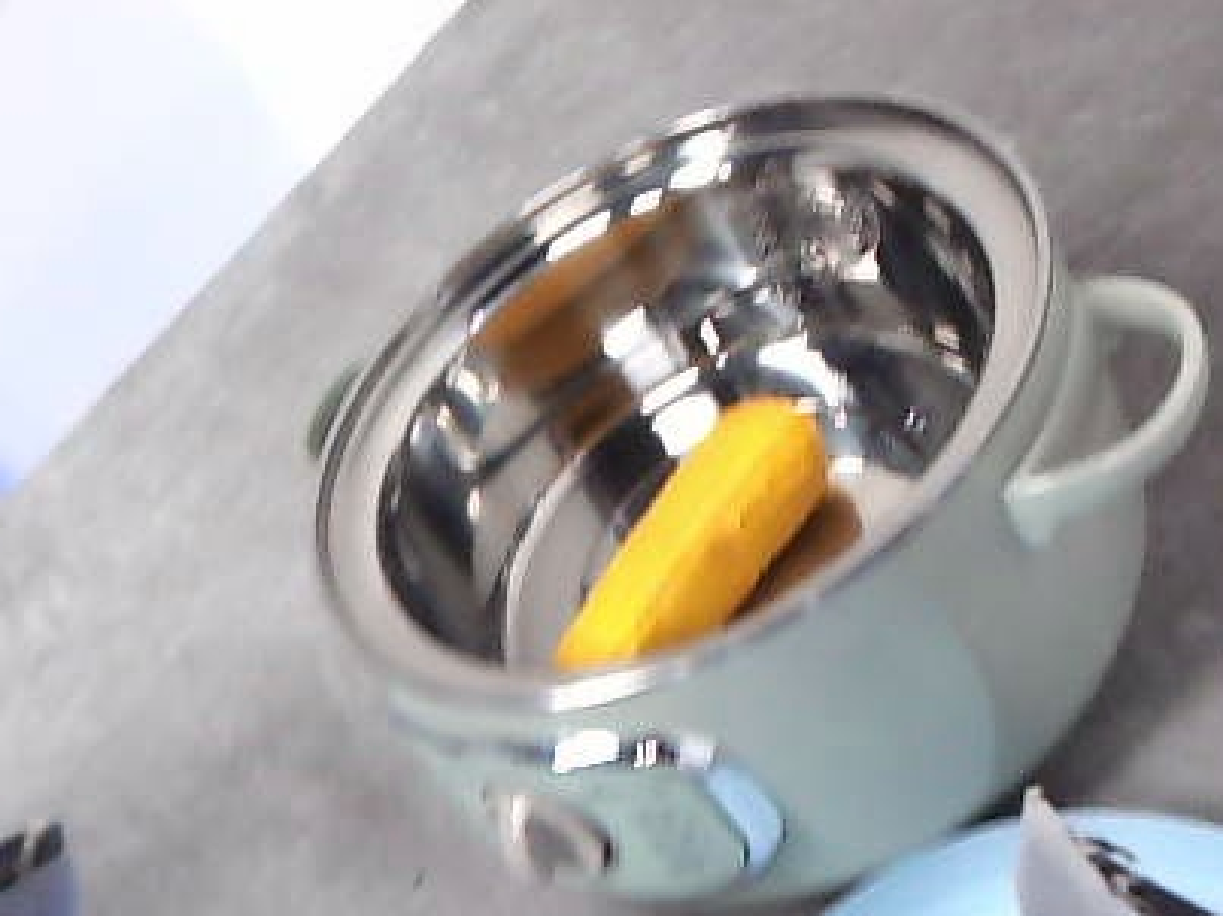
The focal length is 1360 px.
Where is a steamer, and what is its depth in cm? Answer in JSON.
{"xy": [930, 696], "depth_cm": 36.2}
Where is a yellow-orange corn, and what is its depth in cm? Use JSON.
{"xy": [708, 523], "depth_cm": 42.5}
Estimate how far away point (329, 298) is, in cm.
82.7
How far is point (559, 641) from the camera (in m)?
0.475
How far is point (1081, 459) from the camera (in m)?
0.340
